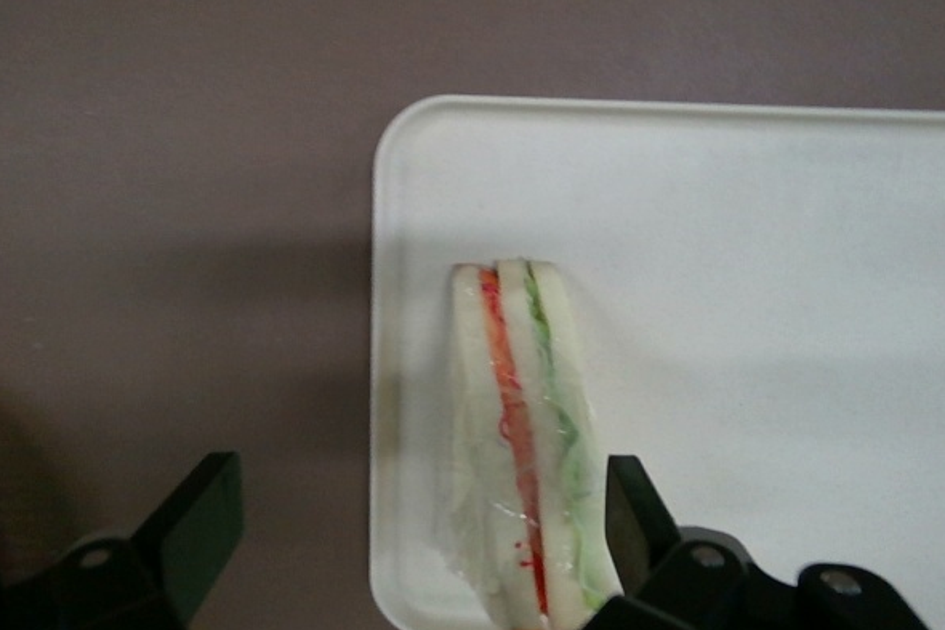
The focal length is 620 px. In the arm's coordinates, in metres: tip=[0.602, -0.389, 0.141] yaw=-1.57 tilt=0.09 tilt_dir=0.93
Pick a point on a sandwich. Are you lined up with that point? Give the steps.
Sandwich: at (518, 432)
Spot straight below the gripper: (462, 364)
Error right in the picture ≈ 0.024 m
Error up in the picture ≈ -0.020 m
Picture right, in the arm's axes = (cos(yaw), sin(yaw)) = (cos(-1.57), sin(-1.57)) = (0.001, -1.000)
Picture up, in the arm's axes = (-sin(yaw), cos(yaw)) = (1.000, 0.001)
Move = error right × picture right + error up × picture up = 0.024 × (0.001, -1.000) + (-0.020) × (1.000, 0.001) = (-0.020, -0.024) m
Goal = tip + move = (0.602, -0.389) + (-0.020, -0.024) = (0.582, -0.413) m
Distance to move = √((-0.020)² + (-0.024)²) = 0.031 m
Lined up (within 0.02 m)? 0.031 ≥ 0.02, so no
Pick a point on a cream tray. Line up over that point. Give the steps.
Cream tray: at (758, 287)
Spot straight below the gripper: (462, 364)
Error right in the picture ≈ 0.134 m
Error up in the picture ≈ 0.025 m
Picture right, in the arm's axes = (cos(yaw), sin(yaw)) = (cos(-1.57), sin(-1.57)) = (0.001, -1.000)
Picture up, in the arm's axes = (-sin(yaw), cos(yaw)) = (1.000, 0.001)
Move = error right × picture right + error up × picture up = 0.134 × (0.001, -1.000) + 0.025 × (1.000, 0.001) = (0.025, -0.134) m
Goal = tip + move = (0.602, -0.389) + (0.025, -0.134) = (0.627, -0.523) m
Distance to move = √(0.025² + (-0.134)²) = 0.136 m
Lined up to begin with (within 0.02 m)? 0.136 ≥ 0.02, so no
